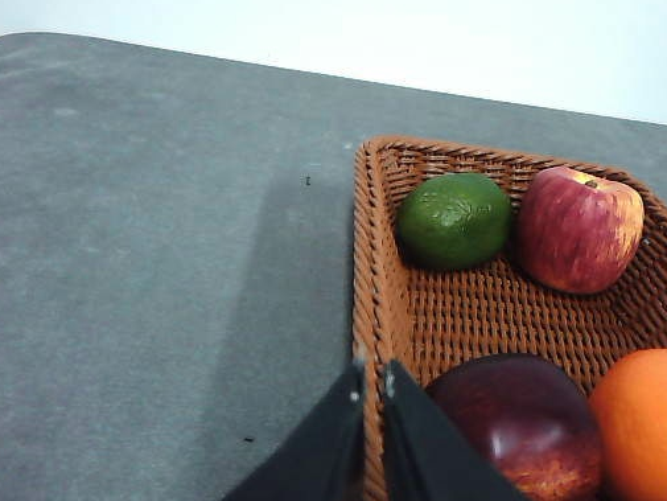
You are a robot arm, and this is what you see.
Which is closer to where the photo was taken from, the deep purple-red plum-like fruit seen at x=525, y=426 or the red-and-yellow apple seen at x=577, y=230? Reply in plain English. Of the red-and-yellow apple seen at x=577, y=230 and the deep purple-red plum-like fruit seen at x=525, y=426, the one nearer the lens is the deep purple-red plum-like fruit.
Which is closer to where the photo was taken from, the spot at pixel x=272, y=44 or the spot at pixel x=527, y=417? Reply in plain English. Of the spot at pixel x=527, y=417 and the spot at pixel x=272, y=44, the one nearer the lens is the spot at pixel x=527, y=417.
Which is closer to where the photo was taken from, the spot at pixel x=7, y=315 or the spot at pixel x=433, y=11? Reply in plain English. Of the spot at pixel x=433, y=11 and the spot at pixel x=7, y=315, the one nearer the lens is the spot at pixel x=7, y=315.
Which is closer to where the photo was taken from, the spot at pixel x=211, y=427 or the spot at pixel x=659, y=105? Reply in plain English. Of the spot at pixel x=659, y=105 and the spot at pixel x=211, y=427, the one nearer the lens is the spot at pixel x=211, y=427.
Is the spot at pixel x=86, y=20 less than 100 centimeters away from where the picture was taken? yes
